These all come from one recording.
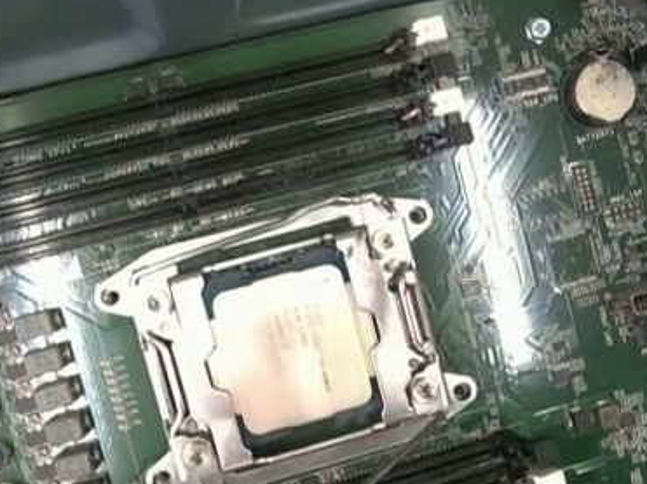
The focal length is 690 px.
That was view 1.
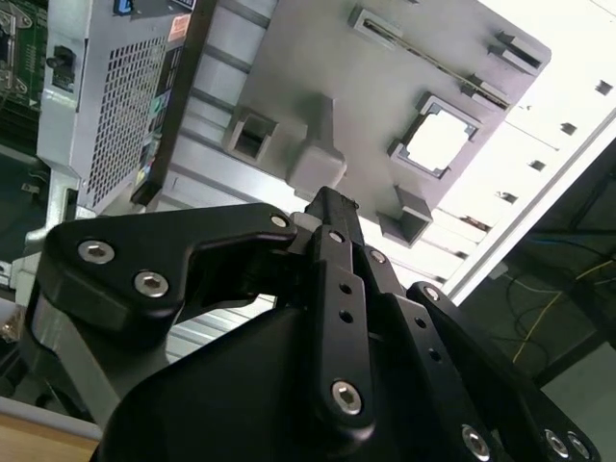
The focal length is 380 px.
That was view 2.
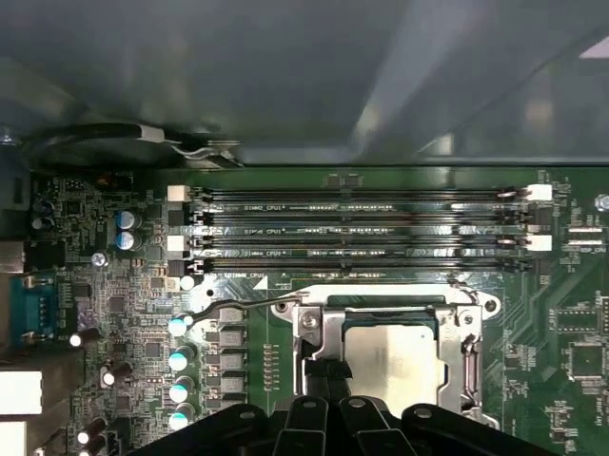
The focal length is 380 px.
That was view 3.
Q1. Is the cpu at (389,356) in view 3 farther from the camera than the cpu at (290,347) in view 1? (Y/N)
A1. N

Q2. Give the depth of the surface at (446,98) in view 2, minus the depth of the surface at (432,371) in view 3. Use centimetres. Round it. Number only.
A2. 17

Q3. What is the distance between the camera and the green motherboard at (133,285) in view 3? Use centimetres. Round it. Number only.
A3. 17

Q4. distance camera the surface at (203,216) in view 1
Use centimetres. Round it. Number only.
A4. 20

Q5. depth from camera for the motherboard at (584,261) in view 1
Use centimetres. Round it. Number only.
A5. 22

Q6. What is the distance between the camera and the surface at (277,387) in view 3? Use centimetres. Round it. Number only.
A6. 17

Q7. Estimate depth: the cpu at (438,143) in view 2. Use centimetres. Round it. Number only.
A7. 34

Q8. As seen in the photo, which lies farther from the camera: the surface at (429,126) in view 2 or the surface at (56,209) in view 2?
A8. surface at (429,126) in view 2

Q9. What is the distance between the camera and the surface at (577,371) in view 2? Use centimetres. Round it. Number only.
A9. 164

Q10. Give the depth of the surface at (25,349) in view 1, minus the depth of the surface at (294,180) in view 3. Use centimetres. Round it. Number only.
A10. 3

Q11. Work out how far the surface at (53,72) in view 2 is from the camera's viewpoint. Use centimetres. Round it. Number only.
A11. 17

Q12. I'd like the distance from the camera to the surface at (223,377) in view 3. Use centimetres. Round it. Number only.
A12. 16

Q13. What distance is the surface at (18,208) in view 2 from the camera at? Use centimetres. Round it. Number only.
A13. 30

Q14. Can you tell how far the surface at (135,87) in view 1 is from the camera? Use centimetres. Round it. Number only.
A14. 20

